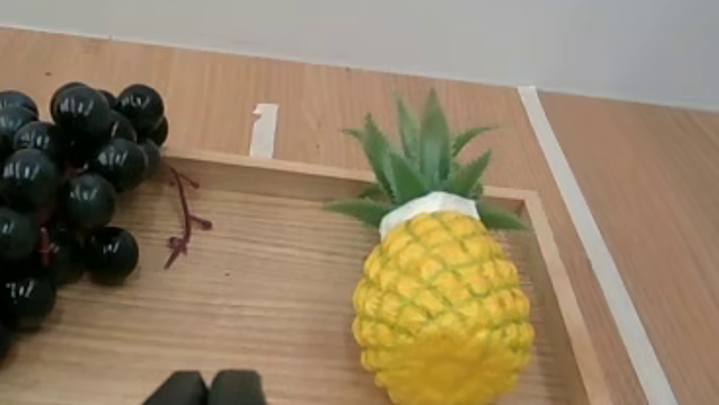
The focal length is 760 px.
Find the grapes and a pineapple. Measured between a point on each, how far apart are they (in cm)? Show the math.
Grapes: at (14, 239), depth ≈ 25.1 cm
Pineapple: at (440, 308), depth ≈ 22.8 cm
Difference in the image plane ≈ 13.8 cm
Depth difference = 25.1 - 22.8 = 2.3 cm
Straight-line distance = √(difference in the image plane² + depth difference²) = √(13.8² + 2.3²) = 14.0 cm
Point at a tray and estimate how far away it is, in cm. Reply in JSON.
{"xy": [280, 327], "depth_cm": 28.8}
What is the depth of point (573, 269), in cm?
35.1
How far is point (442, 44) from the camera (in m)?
0.480
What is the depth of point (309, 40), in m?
0.481
